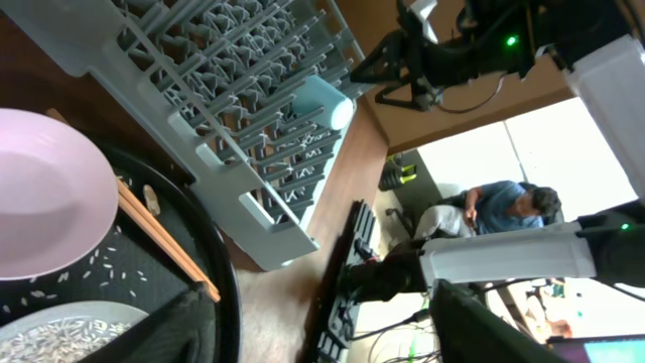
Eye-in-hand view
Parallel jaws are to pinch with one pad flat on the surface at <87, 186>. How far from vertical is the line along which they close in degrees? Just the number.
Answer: 63
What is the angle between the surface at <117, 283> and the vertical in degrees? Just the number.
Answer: 89
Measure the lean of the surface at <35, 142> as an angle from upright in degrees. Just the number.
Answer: 26
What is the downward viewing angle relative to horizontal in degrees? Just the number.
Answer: 33
